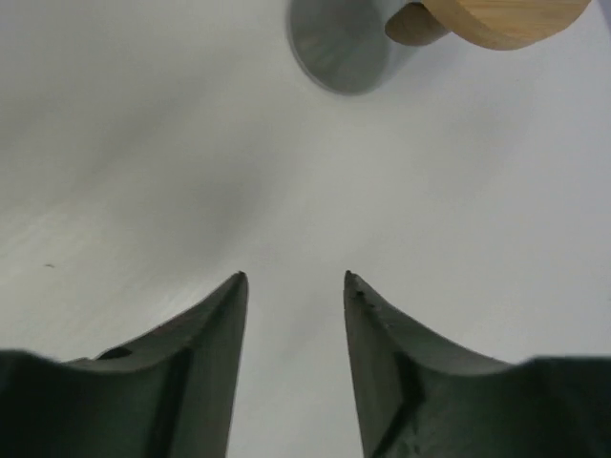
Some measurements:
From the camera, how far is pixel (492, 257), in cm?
34.7 cm.
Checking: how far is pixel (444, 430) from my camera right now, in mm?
57 mm.
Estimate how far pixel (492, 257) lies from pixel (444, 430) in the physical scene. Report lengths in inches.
12.9 in.
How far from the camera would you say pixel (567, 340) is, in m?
0.406 m.
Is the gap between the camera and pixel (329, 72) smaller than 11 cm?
No.
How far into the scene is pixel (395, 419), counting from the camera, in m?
0.074 m.
